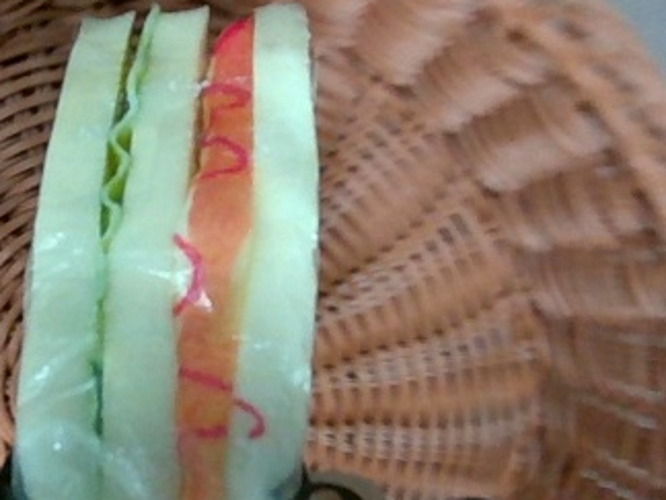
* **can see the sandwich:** true
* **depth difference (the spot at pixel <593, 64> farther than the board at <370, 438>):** can't see any board
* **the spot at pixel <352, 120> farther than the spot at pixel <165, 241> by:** 71 mm
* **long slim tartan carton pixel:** not in view
